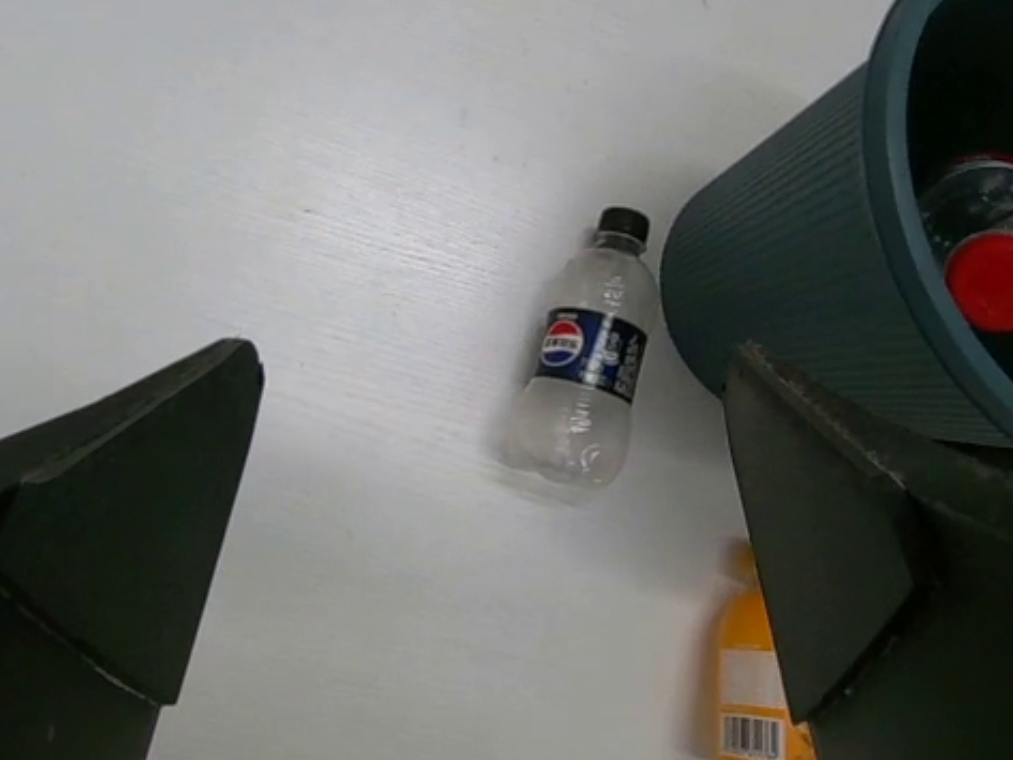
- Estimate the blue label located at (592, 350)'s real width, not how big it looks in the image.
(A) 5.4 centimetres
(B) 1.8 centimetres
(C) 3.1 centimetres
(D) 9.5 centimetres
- A
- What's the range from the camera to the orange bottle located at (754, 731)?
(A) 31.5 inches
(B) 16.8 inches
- B
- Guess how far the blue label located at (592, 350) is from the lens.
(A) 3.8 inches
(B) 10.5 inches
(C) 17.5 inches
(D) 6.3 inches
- C
